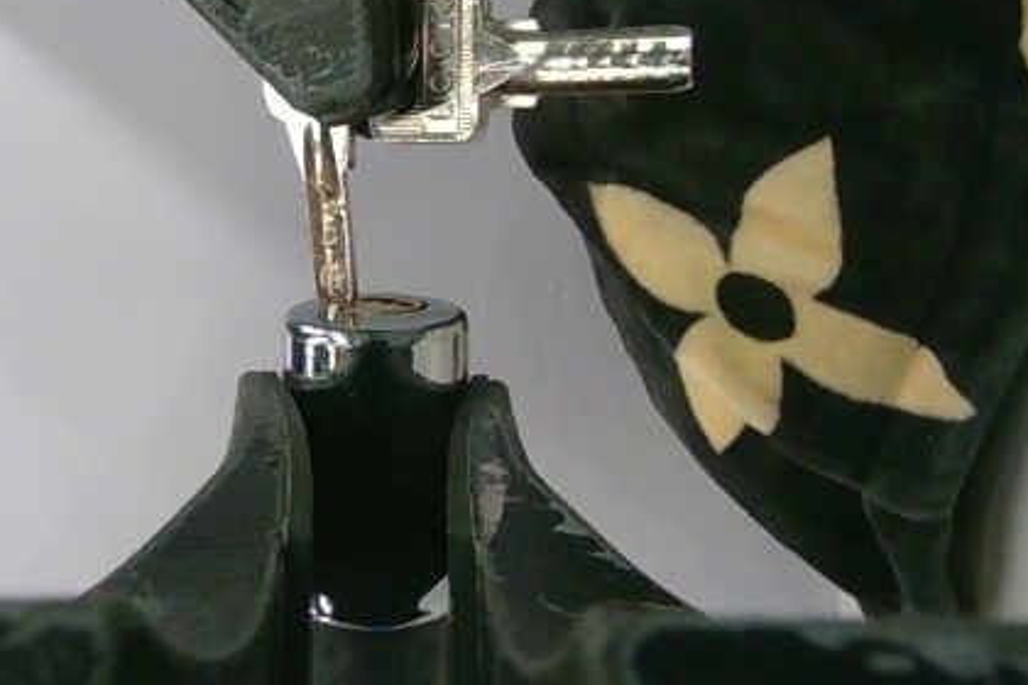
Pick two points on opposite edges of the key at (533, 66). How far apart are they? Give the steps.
Physical size ≈ 3.2 cm
Endpoints: (417, 66), (691, 66)
Size in the image = 691 - 417 = 274 px
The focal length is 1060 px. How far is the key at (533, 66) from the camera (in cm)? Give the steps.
Distance from the camera = focal length * physical size / size in the image = 1060 * 3.2 / 274 = 12.4 cm
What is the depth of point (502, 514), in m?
0.094
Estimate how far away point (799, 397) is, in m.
0.444
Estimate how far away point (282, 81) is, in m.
0.128
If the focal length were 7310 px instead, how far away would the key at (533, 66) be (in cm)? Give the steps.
Distance from the camera = focal length * physical size / size in the image = 7310 * 3.2 / 274 = 85.4 cm
